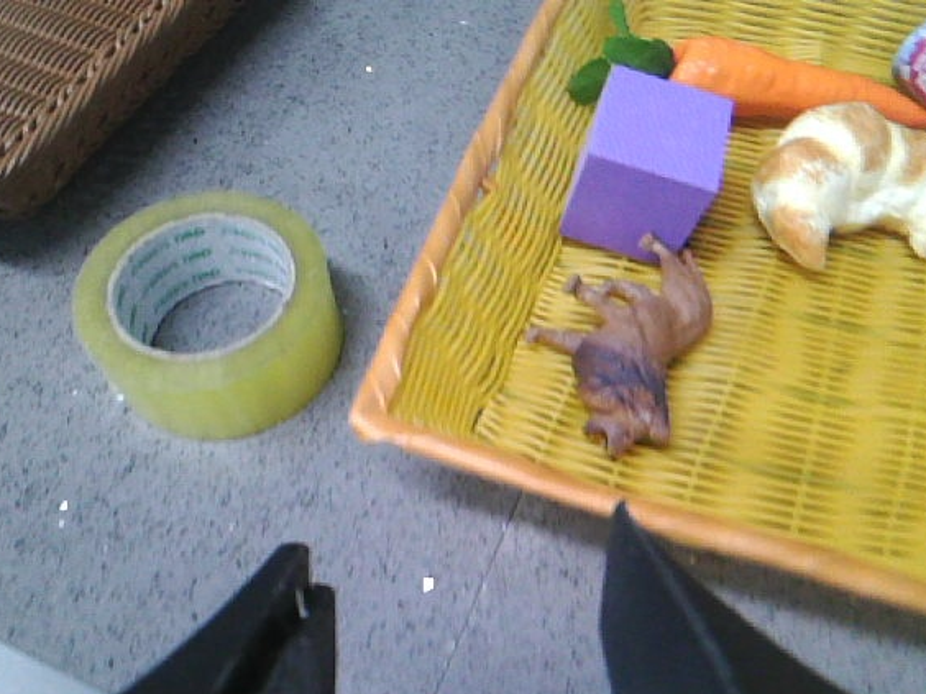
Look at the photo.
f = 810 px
Q: Give me the side offset to the purple box at pixel [650, 168], measured from the fingertips.
A. left by 3.3 in
B. right by 3.3 in
A: B
Q: How far do the fingertips need to slide left or right to match up with the tape at pixel [191, 245]?
A. right by 5.0 in
B. left by 5.0 in
A: B
Q: What advance is still needed to bring the fingertips level with the purple box at pixel [650, 168]?
A. 3.5 in
B. 10.6 in
C. 6.1 in
A: B
